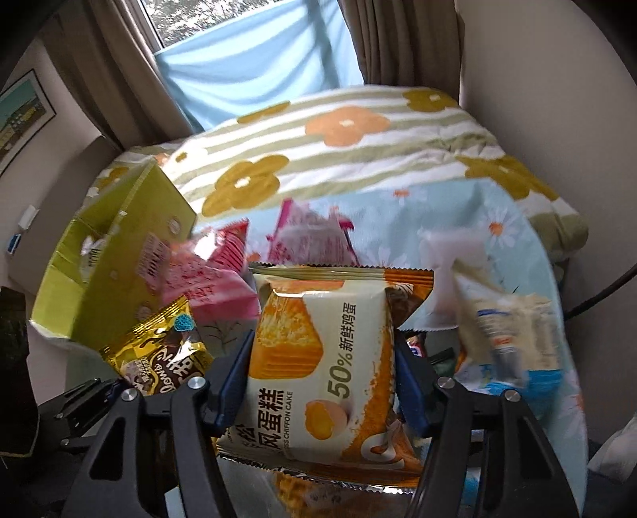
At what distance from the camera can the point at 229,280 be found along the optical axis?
0.18m

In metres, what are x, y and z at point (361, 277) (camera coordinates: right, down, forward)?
(0.019, 0.003, 0.108)

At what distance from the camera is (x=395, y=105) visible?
0.65m

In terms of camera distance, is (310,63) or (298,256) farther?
(310,63)

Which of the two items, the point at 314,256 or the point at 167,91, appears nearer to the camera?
the point at 314,256

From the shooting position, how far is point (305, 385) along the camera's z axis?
82mm

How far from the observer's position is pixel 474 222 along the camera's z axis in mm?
205

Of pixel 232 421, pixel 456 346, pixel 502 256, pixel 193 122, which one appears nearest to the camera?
pixel 232 421

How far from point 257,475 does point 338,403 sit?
131 millimetres

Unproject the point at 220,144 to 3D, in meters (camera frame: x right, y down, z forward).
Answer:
(-0.359, -0.464, 0.755)

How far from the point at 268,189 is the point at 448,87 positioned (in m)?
0.92

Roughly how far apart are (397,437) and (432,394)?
0.074ft

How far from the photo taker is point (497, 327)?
9.5cm

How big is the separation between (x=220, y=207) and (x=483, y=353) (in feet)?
2.02

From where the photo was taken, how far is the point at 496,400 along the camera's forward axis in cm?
6.1

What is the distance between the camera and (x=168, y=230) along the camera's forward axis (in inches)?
9.14

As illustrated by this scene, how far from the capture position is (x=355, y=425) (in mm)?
73

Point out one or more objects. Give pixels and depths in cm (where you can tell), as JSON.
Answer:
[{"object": "striped flower blanket", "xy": [339, 159], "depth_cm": 55.7}, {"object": "green cardboard box", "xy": [100, 271]}, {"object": "gold foil snack packet", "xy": [159, 351]}, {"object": "pink striped bag", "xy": [207, 287]}]
